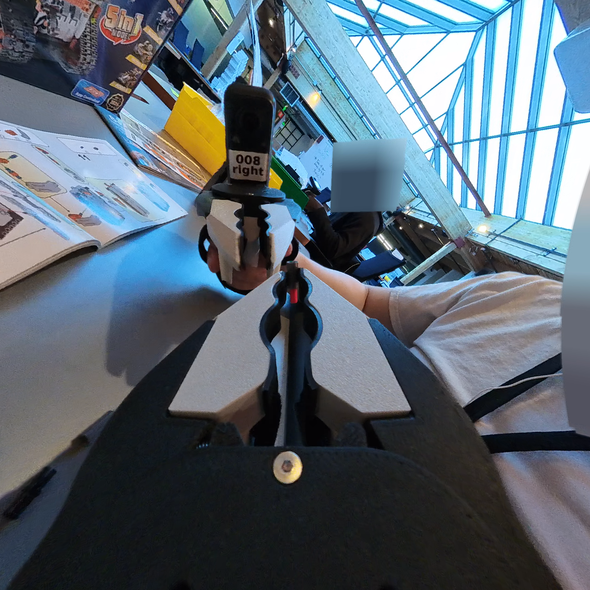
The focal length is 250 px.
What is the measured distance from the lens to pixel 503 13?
4345mm

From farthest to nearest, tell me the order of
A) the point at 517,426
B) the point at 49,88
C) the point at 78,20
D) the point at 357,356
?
the point at 49,88 > the point at 78,20 > the point at 517,426 > the point at 357,356

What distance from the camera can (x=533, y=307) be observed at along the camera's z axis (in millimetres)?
309

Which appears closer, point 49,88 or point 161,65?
point 49,88

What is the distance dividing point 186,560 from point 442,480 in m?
0.05

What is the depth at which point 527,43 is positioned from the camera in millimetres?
4161

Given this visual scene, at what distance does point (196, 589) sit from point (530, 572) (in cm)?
5.4

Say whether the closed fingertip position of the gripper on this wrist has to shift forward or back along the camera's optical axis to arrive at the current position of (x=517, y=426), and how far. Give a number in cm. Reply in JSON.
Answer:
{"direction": "forward", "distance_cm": 8.3}

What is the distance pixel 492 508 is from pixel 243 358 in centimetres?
6.6

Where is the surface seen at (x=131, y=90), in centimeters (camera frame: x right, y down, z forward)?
(-25.5, -32.0, 38.8)

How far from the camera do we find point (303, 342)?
0.33m

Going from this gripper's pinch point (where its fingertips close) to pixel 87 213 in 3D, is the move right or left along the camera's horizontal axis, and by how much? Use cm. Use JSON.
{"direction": "left", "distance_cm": 16.9}

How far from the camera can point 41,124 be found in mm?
248

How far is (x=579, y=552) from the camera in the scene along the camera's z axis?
171 millimetres

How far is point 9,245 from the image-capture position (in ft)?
0.44

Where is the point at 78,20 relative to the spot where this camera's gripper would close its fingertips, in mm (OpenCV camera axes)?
(-228, -276, 109)

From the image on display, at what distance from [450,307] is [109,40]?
57.5 cm

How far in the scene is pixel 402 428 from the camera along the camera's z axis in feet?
0.20

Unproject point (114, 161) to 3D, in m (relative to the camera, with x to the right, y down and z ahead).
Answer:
(-0.219, -0.162, 0.300)

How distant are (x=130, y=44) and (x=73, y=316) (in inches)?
15.50

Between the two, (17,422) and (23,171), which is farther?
(23,171)

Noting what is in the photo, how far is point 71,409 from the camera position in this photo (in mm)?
122

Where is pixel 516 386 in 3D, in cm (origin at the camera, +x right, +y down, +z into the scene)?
(22.5, 9.3, 25.1)

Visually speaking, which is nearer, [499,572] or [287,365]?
[499,572]

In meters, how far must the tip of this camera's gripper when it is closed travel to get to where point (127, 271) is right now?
0.15

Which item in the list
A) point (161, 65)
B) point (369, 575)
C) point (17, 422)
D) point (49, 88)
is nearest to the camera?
point (369, 575)

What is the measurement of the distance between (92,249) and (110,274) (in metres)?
0.03
